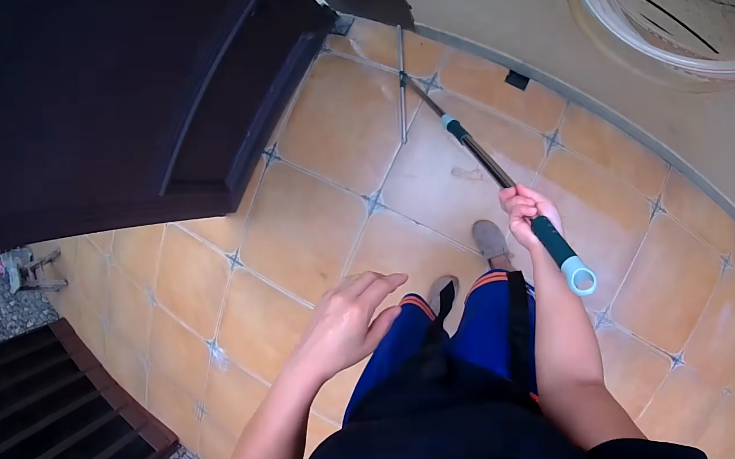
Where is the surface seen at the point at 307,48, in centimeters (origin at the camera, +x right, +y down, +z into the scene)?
(-25.0, -72.1, 125.7)

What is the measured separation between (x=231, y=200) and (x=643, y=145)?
1660 mm

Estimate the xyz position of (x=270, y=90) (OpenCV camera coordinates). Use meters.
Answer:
(-0.371, -0.531, 1.229)

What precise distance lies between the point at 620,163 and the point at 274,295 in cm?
144.7

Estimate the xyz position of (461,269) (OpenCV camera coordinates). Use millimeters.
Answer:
(342, 146, 1248)

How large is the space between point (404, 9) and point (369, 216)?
78.6 centimetres

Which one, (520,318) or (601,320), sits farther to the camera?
(601,320)

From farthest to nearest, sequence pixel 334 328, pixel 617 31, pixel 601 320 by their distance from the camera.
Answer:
pixel 601 320 → pixel 617 31 → pixel 334 328

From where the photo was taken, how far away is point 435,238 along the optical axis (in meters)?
1.277

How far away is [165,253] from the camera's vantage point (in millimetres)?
1630

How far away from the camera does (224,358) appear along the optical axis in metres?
1.547

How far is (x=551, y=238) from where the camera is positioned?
0.418 meters

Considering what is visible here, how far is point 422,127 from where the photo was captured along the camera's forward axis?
4.131 feet

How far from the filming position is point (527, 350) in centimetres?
41.6

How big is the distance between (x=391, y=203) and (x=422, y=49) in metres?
0.626

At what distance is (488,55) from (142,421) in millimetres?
2817

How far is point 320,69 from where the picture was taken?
133.9 centimetres

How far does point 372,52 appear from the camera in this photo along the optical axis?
1.277 m

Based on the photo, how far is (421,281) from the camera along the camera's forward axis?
1.291 m

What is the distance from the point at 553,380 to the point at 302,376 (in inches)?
11.00

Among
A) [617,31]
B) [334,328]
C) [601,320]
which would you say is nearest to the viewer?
[334,328]

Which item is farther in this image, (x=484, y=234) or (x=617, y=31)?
(x=484, y=234)
